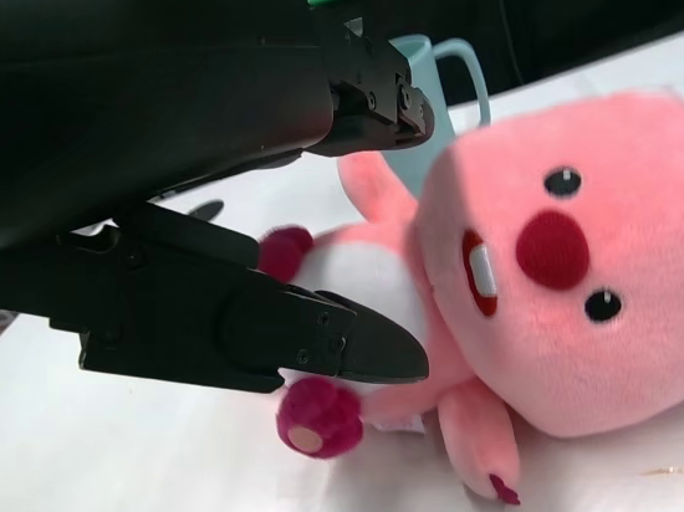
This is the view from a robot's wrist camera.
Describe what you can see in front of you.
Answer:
My black gripper is reaching over a pink plush toy lying on a white surface, with a light blue mug behind it.
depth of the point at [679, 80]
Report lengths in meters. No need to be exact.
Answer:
around 0.37 m
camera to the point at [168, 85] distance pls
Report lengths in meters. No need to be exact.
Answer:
around 0.07 m
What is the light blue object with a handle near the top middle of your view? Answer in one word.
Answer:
Mug
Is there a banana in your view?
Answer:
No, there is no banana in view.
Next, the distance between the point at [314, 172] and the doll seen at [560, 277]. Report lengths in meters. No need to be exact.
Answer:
around 0.38 m
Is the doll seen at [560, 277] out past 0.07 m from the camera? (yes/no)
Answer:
yes
